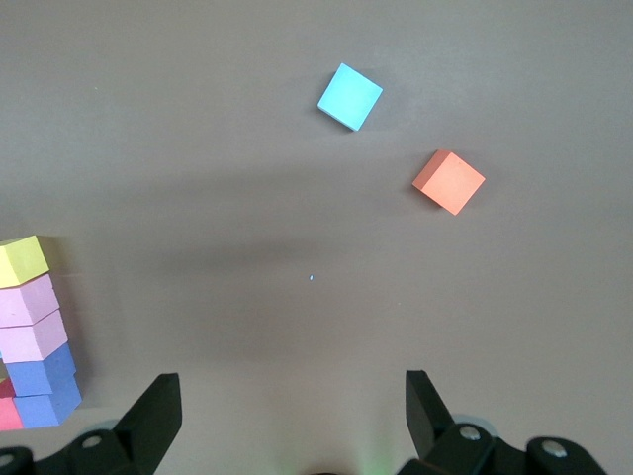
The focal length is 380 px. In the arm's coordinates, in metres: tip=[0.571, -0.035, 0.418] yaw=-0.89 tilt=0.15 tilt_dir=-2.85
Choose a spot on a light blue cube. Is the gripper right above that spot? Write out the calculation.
Light blue cube: at (348, 97)
Where the gripper would land: (324, 206)
Gap right in the image ≈ 0.033 m
Gap up in the image ≈ 0.147 m
Image right, in the arm's axes = (cos(yaw), sin(yaw)) = (cos(-0.89), sin(-0.89)) = (0.629, -0.777)
Image up, in the arm's axes = (-sin(yaw), cos(yaw)) = (0.777, 0.629)
Move = gap right * image right + gap up * image up = 0.033 * (0.629, -0.777) + 0.147 * (0.777, 0.629) = (0.135, 0.067) m
New position = tip + move = (0.571, -0.035) + (0.135, 0.067) = (0.706, 0.032) m
Length of the move = sqrt(0.135^2 + 0.067^2) = 0.151 m
Lined up (within 0.02 m)? 0.151 >= 0.02, so no
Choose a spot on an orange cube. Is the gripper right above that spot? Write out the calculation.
Orange cube: at (449, 181)
Where the gripper would land: (324, 206)
Gap right in the image ≈ 0.165 m
Gap up in the image ≈ 0.043 m
Image right, in the arm's axes = (cos(yaw), sin(yaw)) = (cos(-0.89), sin(-0.89)) = (0.629, -0.777)
Image up, in the arm's axes = (-sin(yaw), cos(yaw)) = (0.777, 0.629)
Move = gap right * image right + gap up * image up = 0.165 * (0.629, -0.777) + 0.043 * (0.777, 0.629) = (0.137, -0.101) m
New position = tip + move = (0.571, -0.035) + (0.137, -0.101) = (0.708, -0.136) m
Length of the move = sqrt(0.137^2 + (-0.101)^2) = 0.170 m
Lined up (within 0.02 m)? 0.170 >= 0.02, so no
